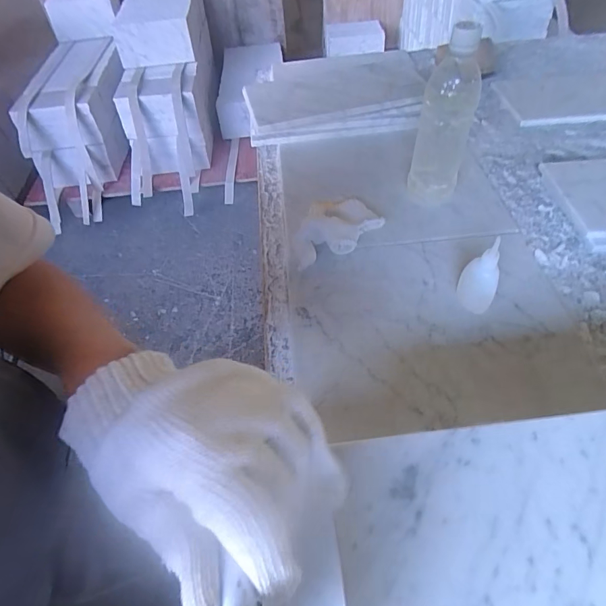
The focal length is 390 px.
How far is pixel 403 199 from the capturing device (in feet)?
1.839

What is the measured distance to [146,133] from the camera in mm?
1604

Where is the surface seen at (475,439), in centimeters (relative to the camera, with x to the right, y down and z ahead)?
(11.1, 8.8, 25.1)

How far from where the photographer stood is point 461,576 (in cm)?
20.8

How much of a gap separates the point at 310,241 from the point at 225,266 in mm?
1171

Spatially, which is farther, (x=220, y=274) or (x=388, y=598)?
(x=220, y=274)

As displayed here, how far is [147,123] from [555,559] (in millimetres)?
1791

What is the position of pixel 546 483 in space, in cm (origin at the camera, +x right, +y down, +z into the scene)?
(14.7, 10.8, 23.3)

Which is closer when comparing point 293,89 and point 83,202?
point 293,89

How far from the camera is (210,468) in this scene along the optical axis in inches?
6.28

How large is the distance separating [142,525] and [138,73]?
204.9 cm

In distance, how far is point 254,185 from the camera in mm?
1902

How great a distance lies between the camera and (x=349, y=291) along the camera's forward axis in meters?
0.466

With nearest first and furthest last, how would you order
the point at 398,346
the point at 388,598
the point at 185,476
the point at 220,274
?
the point at 185,476
the point at 388,598
the point at 398,346
the point at 220,274

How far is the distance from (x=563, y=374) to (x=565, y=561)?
0.738ft

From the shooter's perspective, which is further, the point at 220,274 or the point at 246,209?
the point at 246,209

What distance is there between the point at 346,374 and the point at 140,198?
5.174 ft

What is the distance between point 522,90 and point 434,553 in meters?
0.855

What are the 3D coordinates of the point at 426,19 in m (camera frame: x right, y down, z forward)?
(0.629, -1.449, 1.982)

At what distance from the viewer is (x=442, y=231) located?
523 millimetres

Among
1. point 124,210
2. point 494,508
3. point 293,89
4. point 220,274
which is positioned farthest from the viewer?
point 124,210

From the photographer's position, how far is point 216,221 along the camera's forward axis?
5.821 feet

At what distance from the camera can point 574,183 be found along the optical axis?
558 mm
